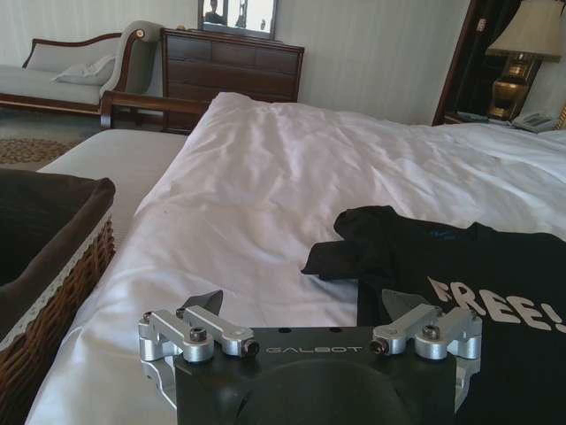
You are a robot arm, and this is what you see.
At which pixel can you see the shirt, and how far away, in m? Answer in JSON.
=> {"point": [478, 274], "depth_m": 0.49}
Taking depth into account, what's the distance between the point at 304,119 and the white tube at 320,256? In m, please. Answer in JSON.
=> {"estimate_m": null}
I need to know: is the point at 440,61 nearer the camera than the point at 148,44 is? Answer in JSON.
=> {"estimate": false}
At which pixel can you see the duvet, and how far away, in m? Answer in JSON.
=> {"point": [266, 177], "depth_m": 0.70}
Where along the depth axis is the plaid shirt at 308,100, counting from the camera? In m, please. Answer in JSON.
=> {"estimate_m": null}
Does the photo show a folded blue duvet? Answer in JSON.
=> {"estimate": false}
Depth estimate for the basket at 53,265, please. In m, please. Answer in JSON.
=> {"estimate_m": 0.34}
